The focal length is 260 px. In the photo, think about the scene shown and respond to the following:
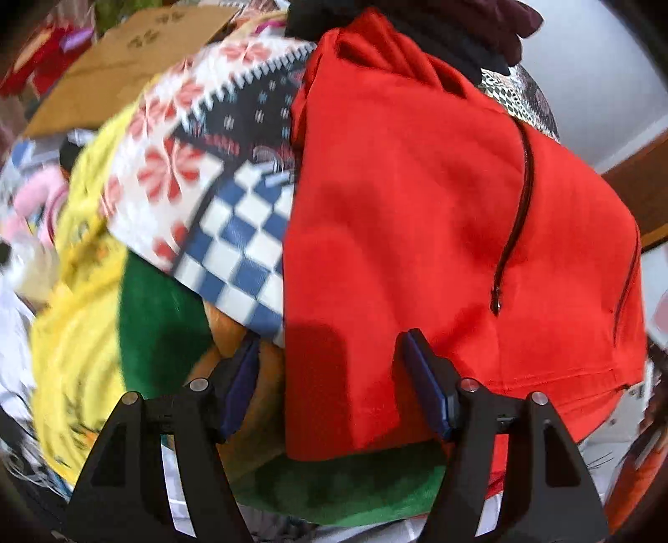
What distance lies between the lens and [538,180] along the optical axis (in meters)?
0.106

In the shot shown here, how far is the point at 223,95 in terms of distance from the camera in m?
0.127

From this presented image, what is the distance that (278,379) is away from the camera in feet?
0.365

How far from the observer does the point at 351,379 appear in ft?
0.343

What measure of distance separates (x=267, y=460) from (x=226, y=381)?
0.220ft

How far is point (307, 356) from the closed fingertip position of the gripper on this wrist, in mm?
25

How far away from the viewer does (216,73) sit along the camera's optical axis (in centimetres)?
12.5

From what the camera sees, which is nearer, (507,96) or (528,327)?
(528,327)

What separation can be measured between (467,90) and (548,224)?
124 mm

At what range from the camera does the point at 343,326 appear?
11.1 cm

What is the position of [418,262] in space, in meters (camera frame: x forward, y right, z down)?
(0.119, 0.042, -0.004)

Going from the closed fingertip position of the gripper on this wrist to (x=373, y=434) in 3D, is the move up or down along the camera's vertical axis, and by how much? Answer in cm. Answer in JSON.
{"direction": "down", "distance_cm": 3.9}

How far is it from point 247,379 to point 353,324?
0.169 feet

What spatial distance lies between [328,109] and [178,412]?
0.539 feet

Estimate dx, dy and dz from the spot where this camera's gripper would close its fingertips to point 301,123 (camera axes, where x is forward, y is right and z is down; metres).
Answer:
(0.011, -0.020, -0.127)

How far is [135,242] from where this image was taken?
0.111m

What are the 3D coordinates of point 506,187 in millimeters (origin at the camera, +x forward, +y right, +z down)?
(114, 98, -47)

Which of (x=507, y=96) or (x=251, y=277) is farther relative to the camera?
(x=507, y=96)

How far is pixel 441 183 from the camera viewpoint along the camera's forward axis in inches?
4.92

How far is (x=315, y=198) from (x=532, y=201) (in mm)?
126

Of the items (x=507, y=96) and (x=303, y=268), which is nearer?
(x=303, y=268)

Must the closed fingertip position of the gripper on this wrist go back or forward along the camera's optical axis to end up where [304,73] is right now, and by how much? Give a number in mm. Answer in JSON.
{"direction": "forward", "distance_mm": 30}

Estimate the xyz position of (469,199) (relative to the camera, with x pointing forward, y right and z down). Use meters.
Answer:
(0.123, 0.076, -0.039)

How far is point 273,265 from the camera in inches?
4.76

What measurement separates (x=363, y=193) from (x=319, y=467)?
143mm
